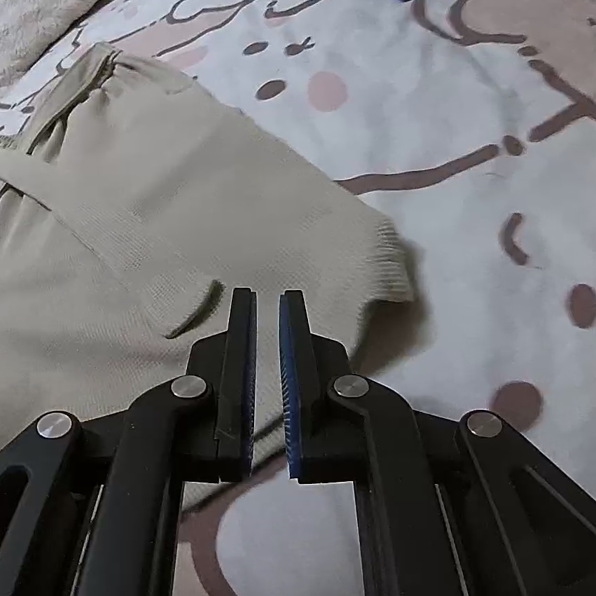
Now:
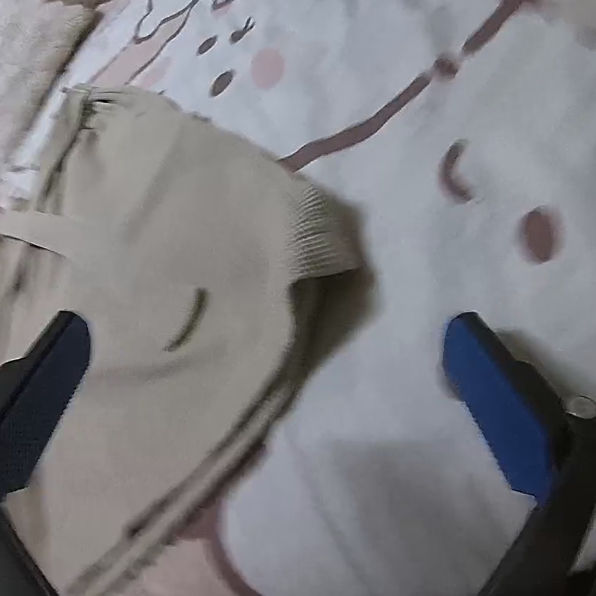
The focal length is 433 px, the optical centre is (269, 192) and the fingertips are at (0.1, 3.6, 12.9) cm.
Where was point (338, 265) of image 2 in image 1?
[404, 294]
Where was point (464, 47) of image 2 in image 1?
[530, 133]
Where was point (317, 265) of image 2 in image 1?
[390, 289]
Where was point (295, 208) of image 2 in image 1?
[371, 232]
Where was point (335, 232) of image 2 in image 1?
[402, 264]
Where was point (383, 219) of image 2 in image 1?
[439, 262]
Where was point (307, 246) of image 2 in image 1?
[382, 270]
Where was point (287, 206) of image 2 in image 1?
[353, 228]
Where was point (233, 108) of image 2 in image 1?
[281, 118]
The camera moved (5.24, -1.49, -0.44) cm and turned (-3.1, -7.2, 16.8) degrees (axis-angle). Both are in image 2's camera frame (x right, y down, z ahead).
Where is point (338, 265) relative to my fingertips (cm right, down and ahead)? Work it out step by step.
Match in image 1: (404, 294)
Lens distortion: small
Corrected for the turn = (404, 294) rotated by (3.1, 7.2, -16.8) degrees = (486, 221)
Disparity in x = 486 - 338 = 148 px
Pixels from centre = 486 - 269 = 217 px
Depth = (focal length · move right - pixels from centre · move ahead) / disparity = (433 · 5.24 - 217 · (-0.44)) / 148 = (2268.92 - (-95.48)) / 148 = 2364.4 / 148 = 16.0 cm
Right of the camera = (x - centre x) · depth / focal length = (338 - 269) · 16.0 / 433 = 2.5 cm
Down from the camera = (y - centre y) · depth / focal length = (265 - 192) · 16.0 / 433 = 2.7 cm
From the fingertips = (right, down, depth) - fingertips = (2.5, 2.7, 16.0) - (0.1, 3.6, 12.9) = (2.4, -0.9, 3.1) cm
Would the fingertips close on that exact spot? no
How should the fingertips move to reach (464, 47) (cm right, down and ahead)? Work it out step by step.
Match in image 1: (530, 133)
Lens distortion: too large to triangulate
Estimated depth ≈ 17.7 cm
Right of the camera ≈ 9.0 cm
Down from the camera ≈ -6.7 cm
From the fingertips = (right, down, depth) - fingertips = (9.0, -6.7, 17.7) - (0.1, 3.6, 12.9) = (8.9, -10.3, 4.8) cm
Would the fingertips close on that exact spot? no
